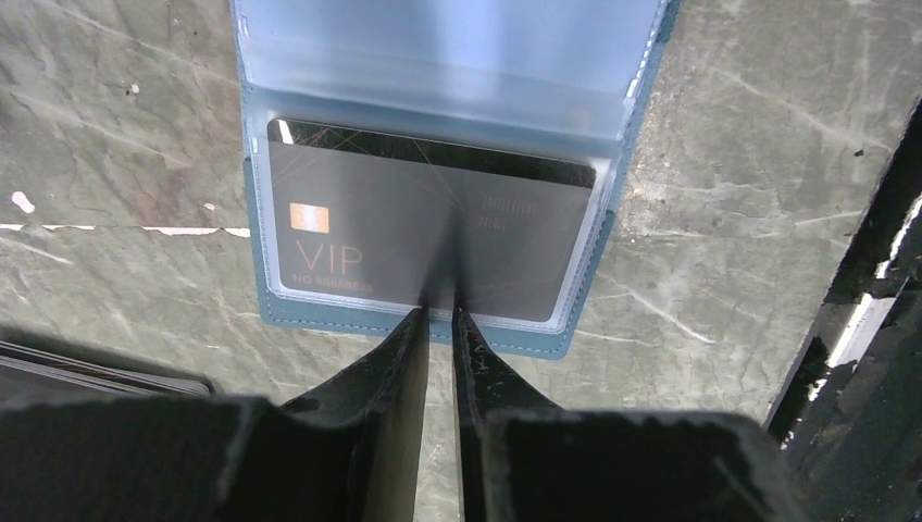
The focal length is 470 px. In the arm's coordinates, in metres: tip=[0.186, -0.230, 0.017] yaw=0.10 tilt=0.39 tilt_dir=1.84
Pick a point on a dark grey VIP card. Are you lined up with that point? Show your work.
Dark grey VIP card: at (375, 190)
Going straight down, the gripper lands at: (443, 302)
Gap right in the picture ≈ -0.018 m
Gap up in the picture ≈ 0.043 m
Picture right, in the arm's axes = (cos(yaw), sin(yaw)) = (cos(0.10), sin(0.10)) = (0.995, 0.100)
Picture up, in the arm's axes = (-sin(yaw), cos(yaw)) = (-0.100, 0.995)
Move = gap right * picture right + gap up * picture up = -0.018 * (0.995, 0.100) + 0.043 * (-0.100, 0.995) = (-0.022, 0.041) m
Target = tip + move = (0.186, -0.230) + (-0.022, 0.041) = (0.164, -0.189) m
Distance to move = sqrt((-0.022)^2 + 0.041^2) = 0.047 m
Lined up (within 0.02 m)? 0.047 >= 0.02, so no
